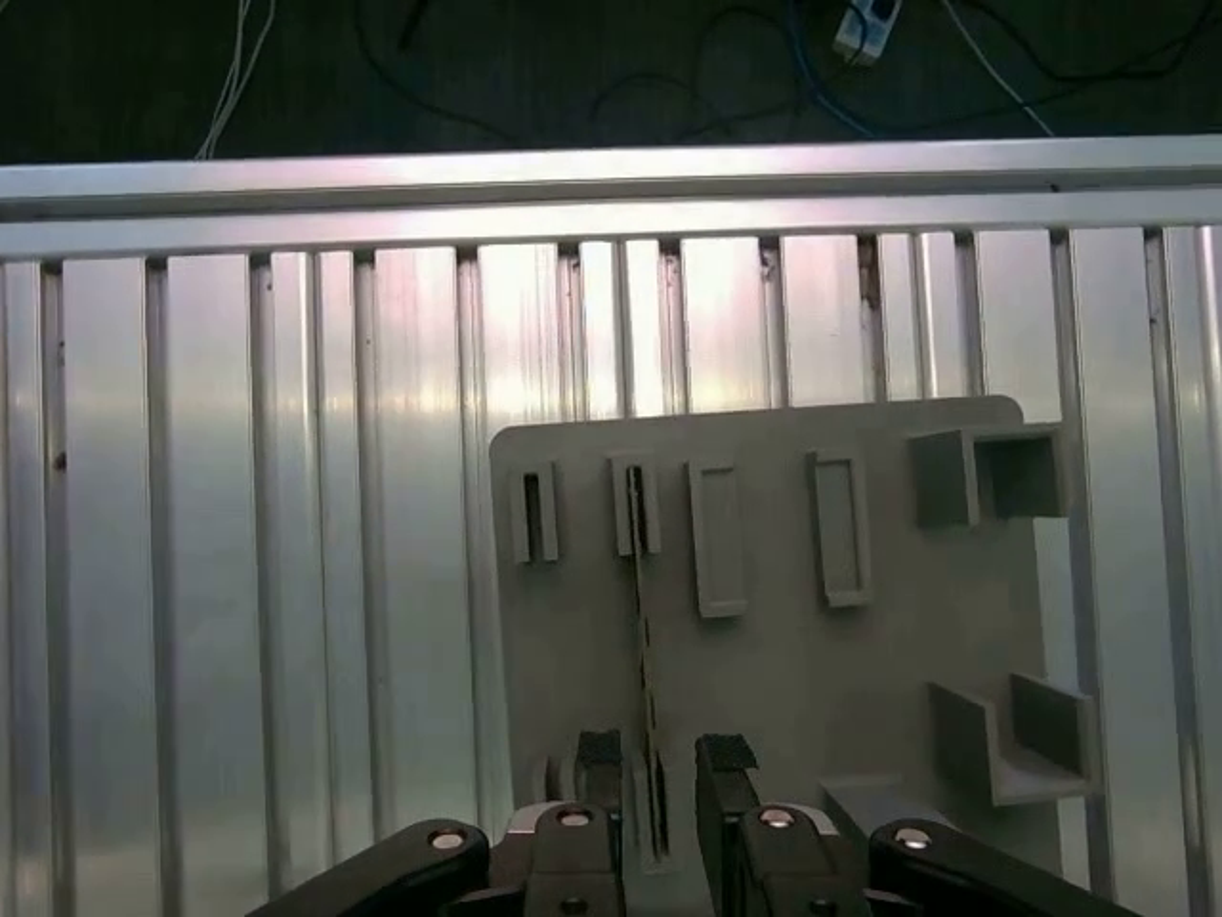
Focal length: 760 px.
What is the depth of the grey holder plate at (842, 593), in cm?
29.0
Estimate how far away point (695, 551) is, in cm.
27.4
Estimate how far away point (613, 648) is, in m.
0.28
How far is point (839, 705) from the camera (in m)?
0.28
